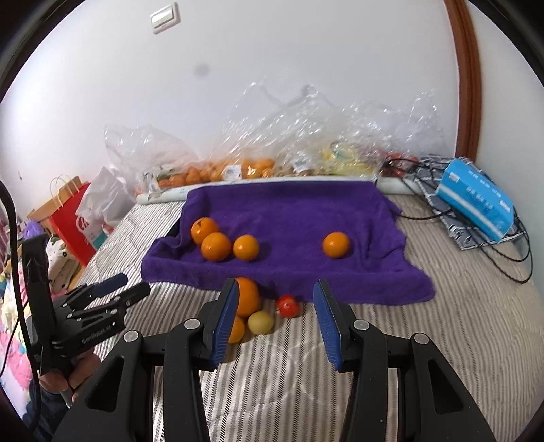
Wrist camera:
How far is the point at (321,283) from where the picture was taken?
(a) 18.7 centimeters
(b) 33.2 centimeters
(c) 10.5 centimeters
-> c
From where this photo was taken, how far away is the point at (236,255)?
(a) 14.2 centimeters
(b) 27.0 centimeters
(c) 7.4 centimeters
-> b
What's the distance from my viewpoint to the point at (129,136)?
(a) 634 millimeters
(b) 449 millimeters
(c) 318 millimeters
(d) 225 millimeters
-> c
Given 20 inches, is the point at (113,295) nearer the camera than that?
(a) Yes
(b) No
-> a
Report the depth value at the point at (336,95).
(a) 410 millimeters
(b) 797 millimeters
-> a
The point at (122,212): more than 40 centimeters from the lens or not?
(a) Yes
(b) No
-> a
